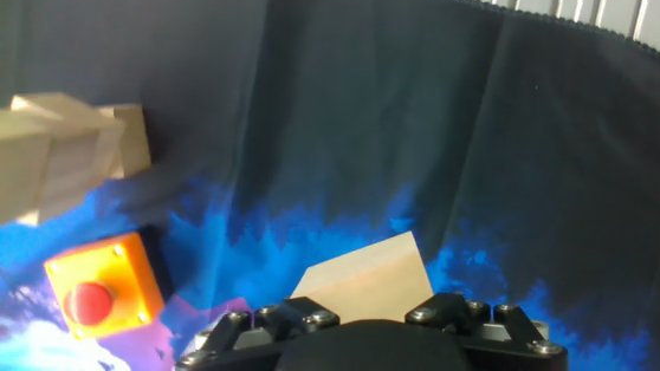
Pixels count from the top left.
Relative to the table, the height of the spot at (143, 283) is 5.3 cm.
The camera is 51.4 cm above the table.
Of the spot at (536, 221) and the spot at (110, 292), the spot at (110, 292) is higher.
